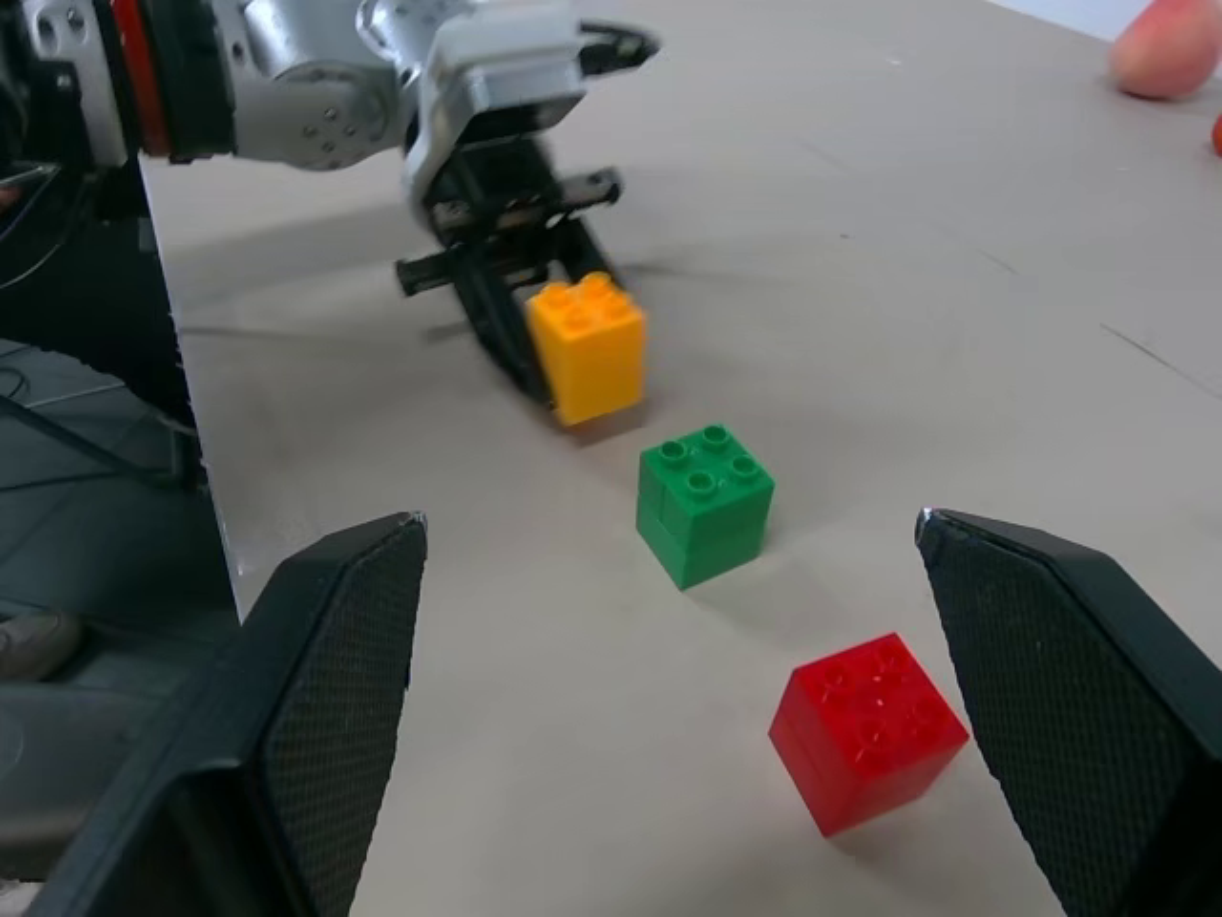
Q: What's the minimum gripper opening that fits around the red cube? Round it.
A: Roughly 4 centimetres.
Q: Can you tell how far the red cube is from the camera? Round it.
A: Roughly 17 centimetres.
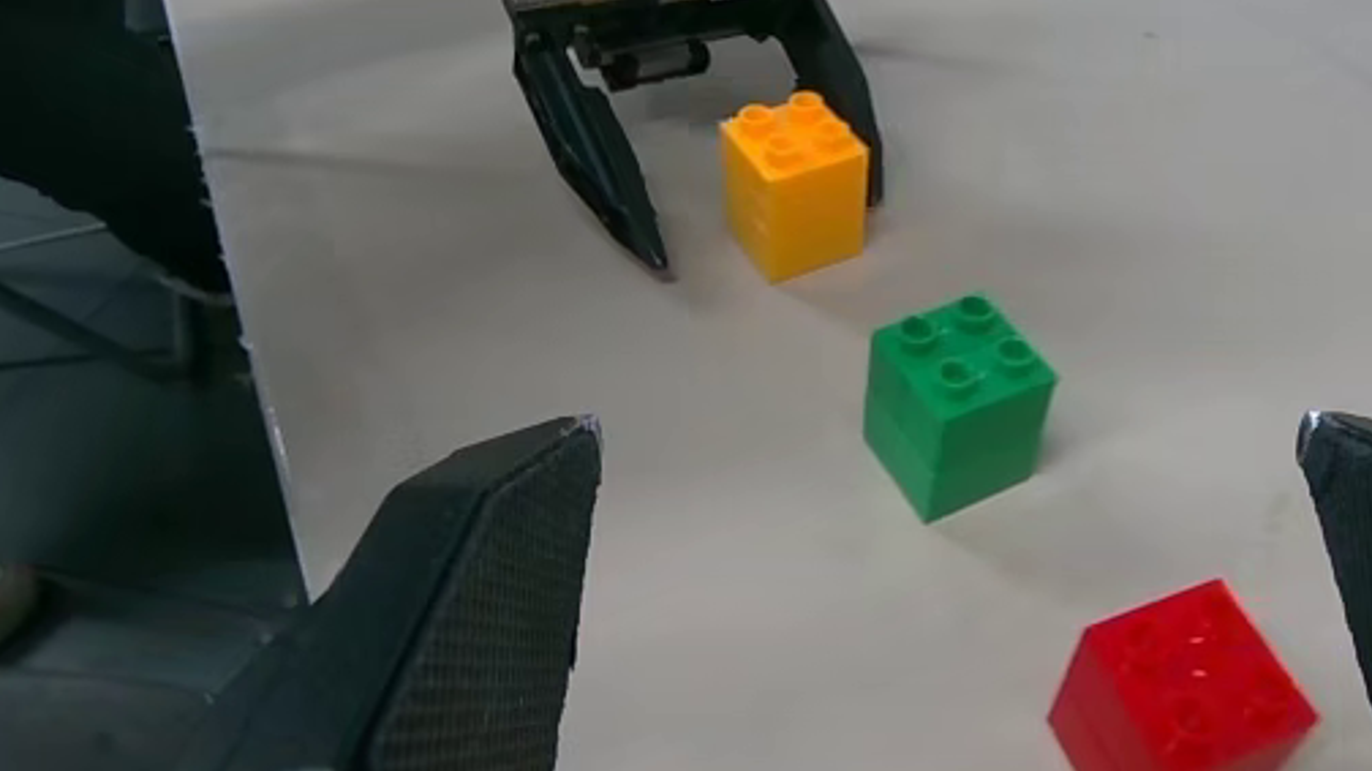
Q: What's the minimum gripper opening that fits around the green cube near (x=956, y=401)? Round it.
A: Roughly 5 centimetres.
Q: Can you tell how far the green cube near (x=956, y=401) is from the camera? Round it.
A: Roughly 23 centimetres.
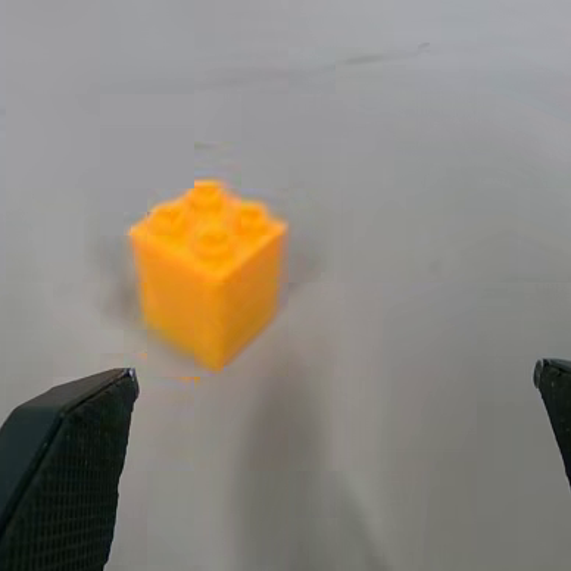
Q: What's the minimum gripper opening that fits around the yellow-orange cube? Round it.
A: Roughly 5 centimetres.
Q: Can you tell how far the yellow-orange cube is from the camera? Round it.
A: Roughly 15 centimetres.
